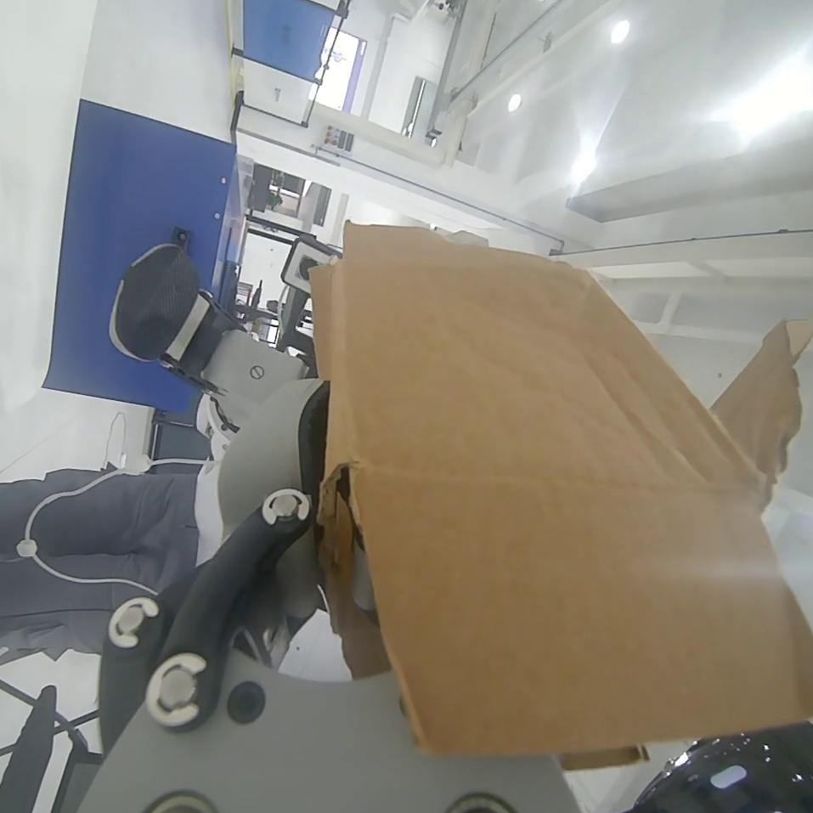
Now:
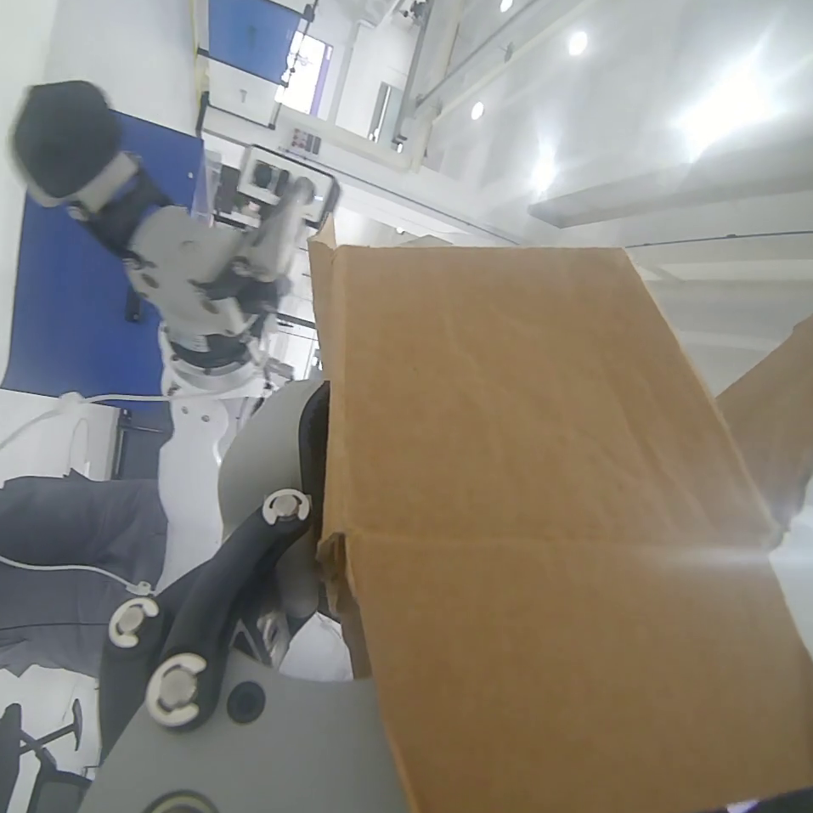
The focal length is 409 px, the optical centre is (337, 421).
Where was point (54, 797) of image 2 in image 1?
[83, 778]
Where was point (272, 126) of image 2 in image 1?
[305, 124]
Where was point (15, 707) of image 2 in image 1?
[51, 689]
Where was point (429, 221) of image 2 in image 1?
[463, 216]
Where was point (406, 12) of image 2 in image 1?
[441, 4]
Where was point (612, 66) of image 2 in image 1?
[655, 55]
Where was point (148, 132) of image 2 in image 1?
[181, 140]
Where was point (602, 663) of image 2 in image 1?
moved
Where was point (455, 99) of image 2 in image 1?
[491, 92]
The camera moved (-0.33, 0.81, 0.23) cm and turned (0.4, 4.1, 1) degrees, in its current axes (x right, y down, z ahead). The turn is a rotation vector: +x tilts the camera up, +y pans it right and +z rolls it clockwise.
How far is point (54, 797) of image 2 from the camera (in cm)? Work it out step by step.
In image 1: (83, 778)
Lens distortion: too large to triangulate
Estimated depth ≈ 153.5 cm
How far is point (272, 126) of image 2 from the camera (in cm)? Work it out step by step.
In image 1: (305, 124)
Lens distortion: too large to triangulate
Estimated depth ≈ 511.0 cm
